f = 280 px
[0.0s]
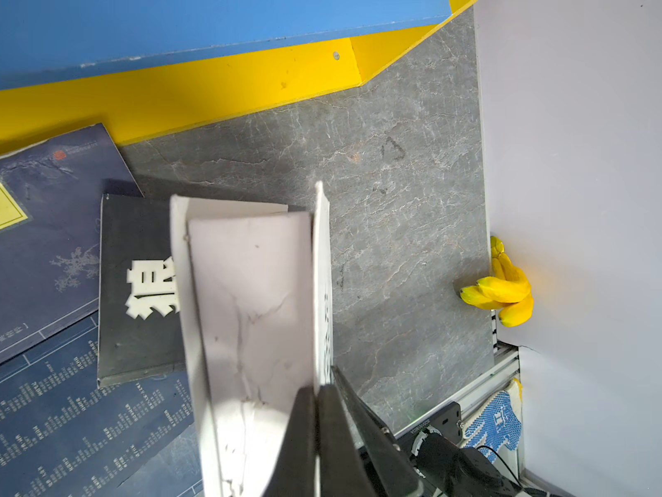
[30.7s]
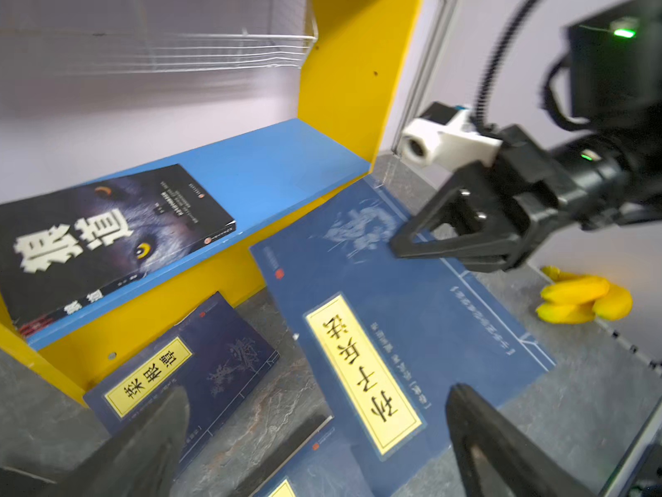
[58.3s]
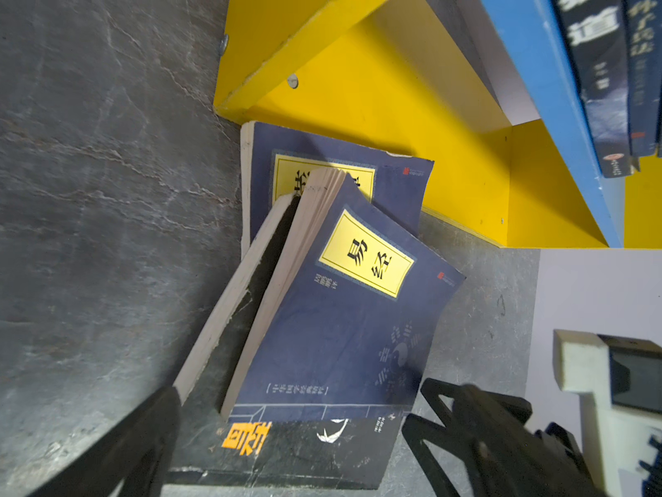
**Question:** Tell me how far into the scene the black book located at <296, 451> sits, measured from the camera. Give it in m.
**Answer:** 0.18

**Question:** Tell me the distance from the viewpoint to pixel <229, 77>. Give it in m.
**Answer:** 0.14

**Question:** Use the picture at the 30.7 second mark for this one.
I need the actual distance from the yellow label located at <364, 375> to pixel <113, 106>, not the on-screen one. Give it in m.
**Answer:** 0.57

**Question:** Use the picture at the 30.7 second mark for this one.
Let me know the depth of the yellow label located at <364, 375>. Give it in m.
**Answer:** 0.19

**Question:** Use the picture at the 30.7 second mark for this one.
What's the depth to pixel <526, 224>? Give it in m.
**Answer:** 0.18

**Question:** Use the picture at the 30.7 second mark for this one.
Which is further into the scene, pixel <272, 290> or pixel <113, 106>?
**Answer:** pixel <113, 106>

